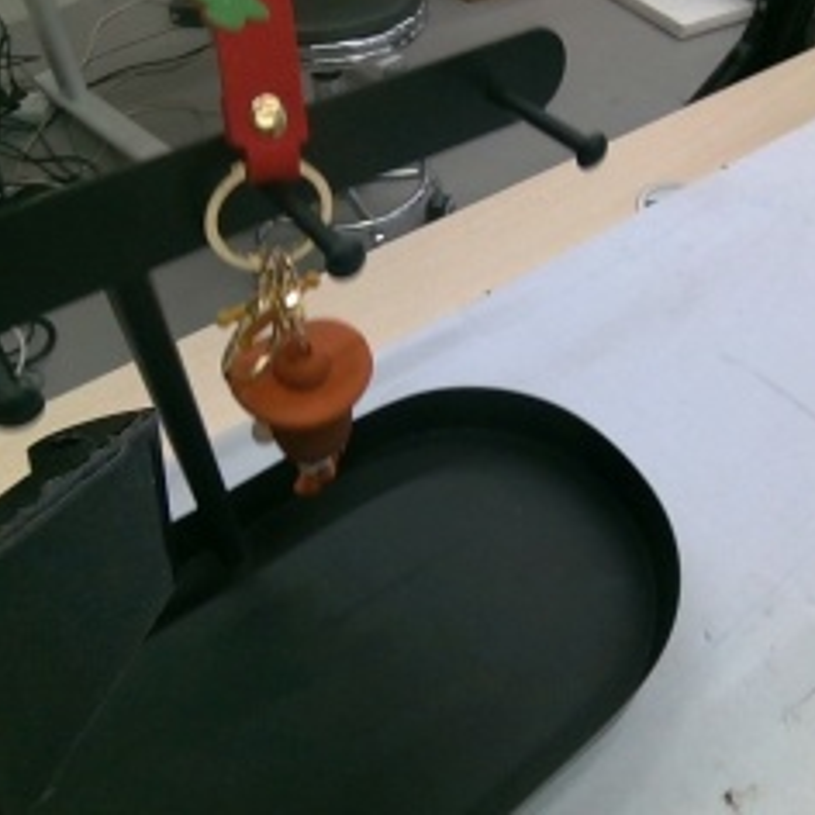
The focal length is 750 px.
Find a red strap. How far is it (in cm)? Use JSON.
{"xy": [257, 46], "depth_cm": 15.1}
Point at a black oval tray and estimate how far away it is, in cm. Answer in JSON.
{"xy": [388, 682], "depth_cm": 27.7}
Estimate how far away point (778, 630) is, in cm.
29.6
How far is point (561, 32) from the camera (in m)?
1.895
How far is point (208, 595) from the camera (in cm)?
29.3
